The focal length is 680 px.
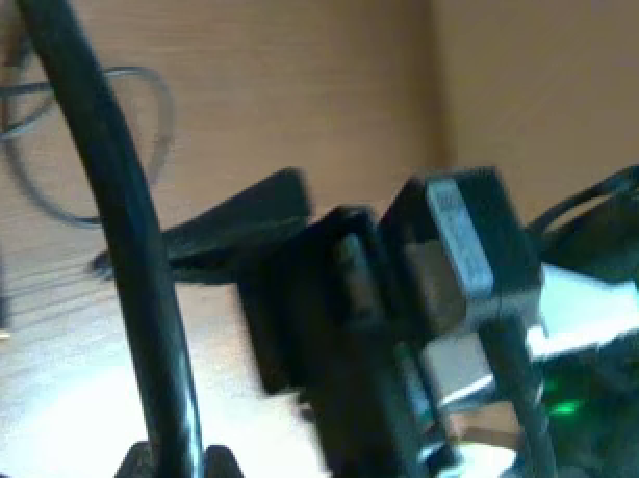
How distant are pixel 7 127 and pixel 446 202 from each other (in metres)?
0.32

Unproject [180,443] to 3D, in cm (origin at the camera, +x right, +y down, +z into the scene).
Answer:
(-1.6, 2.4, 7.6)

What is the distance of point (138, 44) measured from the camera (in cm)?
51.2

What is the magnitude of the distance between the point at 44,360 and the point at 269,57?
37.4 cm

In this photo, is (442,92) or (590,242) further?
(442,92)

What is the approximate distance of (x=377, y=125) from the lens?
0.85 metres

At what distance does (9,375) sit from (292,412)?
1.064ft

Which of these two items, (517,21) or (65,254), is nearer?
(65,254)

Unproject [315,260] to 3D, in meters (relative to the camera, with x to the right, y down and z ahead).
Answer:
(-0.003, 0.008, 0.266)

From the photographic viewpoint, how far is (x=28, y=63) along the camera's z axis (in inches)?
16.68

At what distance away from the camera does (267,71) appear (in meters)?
0.66

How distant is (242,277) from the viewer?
27.7 centimetres

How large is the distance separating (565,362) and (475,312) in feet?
0.39

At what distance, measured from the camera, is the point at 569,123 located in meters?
0.95

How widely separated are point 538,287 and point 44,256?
0.34 m

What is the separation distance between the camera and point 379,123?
85.1 centimetres

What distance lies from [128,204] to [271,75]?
610 mm

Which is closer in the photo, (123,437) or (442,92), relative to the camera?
(123,437)

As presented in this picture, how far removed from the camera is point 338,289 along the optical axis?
256mm

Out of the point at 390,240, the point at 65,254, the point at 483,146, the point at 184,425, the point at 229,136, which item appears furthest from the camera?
the point at 483,146

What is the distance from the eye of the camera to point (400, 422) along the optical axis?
0.23 m

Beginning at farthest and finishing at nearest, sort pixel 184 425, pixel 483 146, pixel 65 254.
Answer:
pixel 483 146, pixel 65 254, pixel 184 425

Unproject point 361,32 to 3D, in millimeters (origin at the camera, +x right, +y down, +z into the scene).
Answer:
(45, -244, 820)
